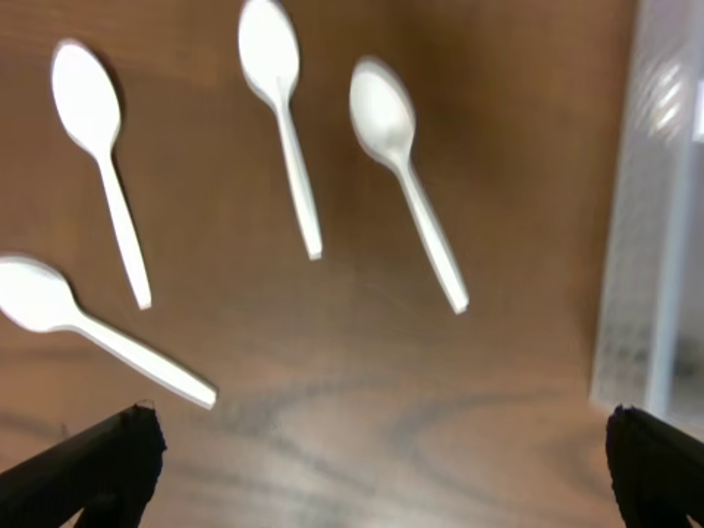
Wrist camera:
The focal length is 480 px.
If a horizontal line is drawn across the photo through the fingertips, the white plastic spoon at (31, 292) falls above it.
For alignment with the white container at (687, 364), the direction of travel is right.
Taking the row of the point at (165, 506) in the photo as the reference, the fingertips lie above it.
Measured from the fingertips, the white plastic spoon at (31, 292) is 30.5 centimetres away.
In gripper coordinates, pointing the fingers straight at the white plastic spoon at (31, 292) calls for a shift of 22.3 centimetres to the left and 7.7 centimetres down.
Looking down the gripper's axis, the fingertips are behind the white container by 18.2 centimetres.
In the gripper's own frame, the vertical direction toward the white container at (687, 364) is down.
